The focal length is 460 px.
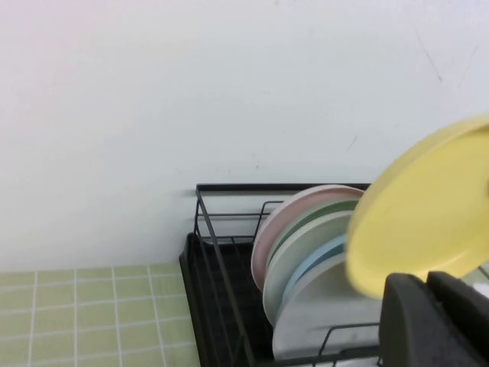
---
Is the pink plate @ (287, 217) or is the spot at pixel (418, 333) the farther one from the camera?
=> the pink plate @ (287, 217)
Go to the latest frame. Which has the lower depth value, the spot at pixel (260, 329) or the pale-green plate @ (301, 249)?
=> the pale-green plate @ (301, 249)
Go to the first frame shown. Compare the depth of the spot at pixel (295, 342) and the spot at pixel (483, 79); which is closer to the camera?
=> the spot at pixel (295, 342)
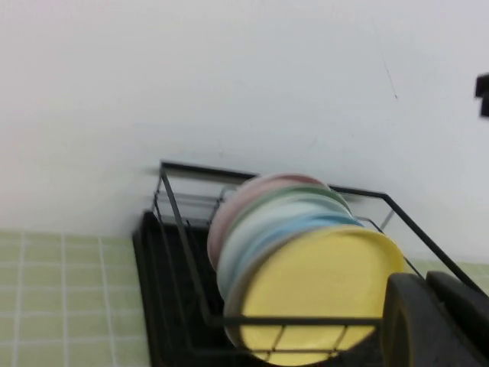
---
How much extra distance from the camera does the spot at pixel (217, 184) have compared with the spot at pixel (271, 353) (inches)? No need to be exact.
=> around 10 inches
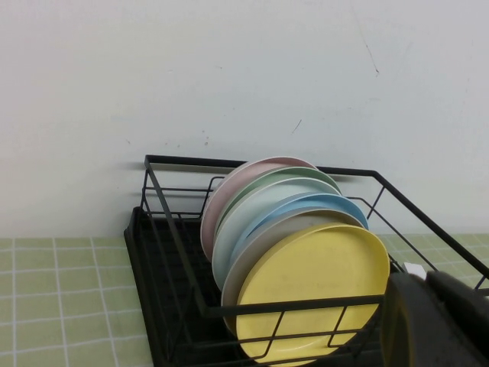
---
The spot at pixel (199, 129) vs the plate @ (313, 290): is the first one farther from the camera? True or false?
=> true
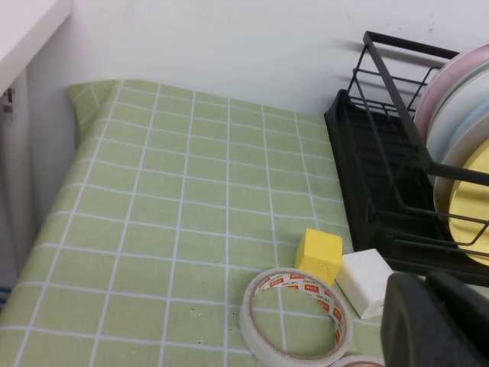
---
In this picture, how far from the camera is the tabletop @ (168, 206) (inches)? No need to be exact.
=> around 18 inches
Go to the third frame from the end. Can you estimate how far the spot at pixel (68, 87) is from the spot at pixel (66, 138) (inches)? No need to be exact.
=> around 3 inches
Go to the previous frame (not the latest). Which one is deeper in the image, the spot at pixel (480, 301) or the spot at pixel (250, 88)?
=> the spot at pixel (250, 88)
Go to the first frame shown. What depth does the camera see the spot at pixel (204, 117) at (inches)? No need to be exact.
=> around 25 inches
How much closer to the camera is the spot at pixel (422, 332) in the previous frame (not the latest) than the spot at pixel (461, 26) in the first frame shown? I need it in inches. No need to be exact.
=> 24 inches
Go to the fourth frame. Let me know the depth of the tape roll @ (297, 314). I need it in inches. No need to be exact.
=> around 16 inches
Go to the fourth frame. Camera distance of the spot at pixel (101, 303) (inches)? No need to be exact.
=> around 14 inches
